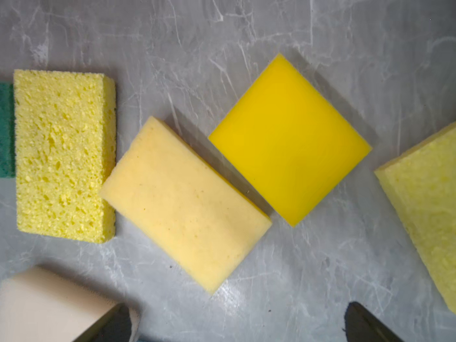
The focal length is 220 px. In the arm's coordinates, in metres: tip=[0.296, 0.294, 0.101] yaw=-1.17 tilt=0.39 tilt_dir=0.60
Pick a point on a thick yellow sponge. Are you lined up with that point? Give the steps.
Thick yellow sponge: at (65, 118)
Going straight down, the gripper lands at: (246, 254)
Gap right in the picture ≈ -0.141 m
Gap up in the picture ≈ 0.095 m
Picture right, in the arm's axes = (cos(yaw), sin(yaw)) = (cos(-1.17), sin(-1.17)) = (0.390, -0.921)
Picture up, in the arm's axes = (-sin(yaw), cos(yaw)) = (0.921, 0.390)
Move = gap right * picture right + gap up * picture up = -0.141 * (0.390, -0.921) + 0.095 * (0.921, 0.390) = (0.033, 0.167) m
Target = tip + move = (0.296, 0.294) + (0.033, 0.167) = (0.329, 0.461) m
Distance to move = sqrt(0.033^2 + 0.167^2) = 0.170 m
Lined up (within 0.02 m)? 0.170 >= 0.02, so no
